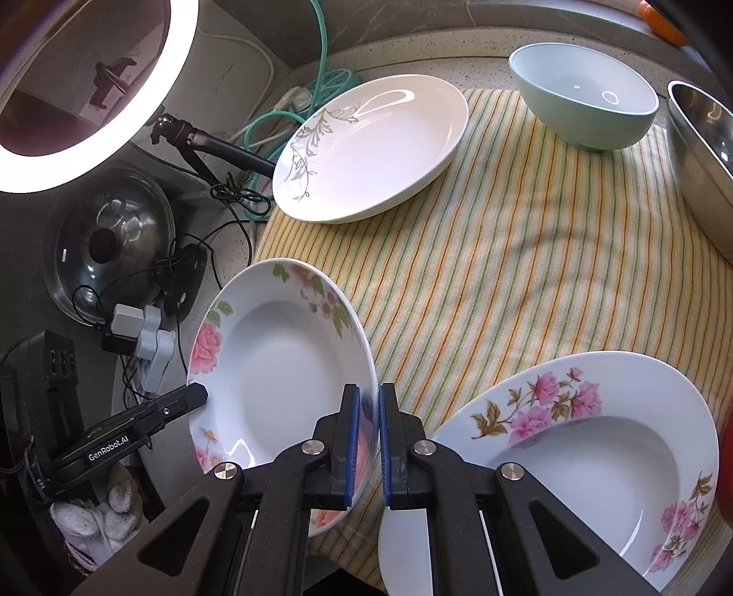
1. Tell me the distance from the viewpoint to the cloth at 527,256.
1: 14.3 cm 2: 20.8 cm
1
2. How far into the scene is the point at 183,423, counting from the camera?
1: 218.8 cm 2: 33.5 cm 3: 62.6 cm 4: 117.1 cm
2
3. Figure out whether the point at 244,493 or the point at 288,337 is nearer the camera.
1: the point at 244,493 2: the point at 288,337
1
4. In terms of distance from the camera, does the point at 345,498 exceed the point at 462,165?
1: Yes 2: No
2
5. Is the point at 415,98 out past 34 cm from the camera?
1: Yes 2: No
2
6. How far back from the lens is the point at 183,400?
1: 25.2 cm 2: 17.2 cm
2
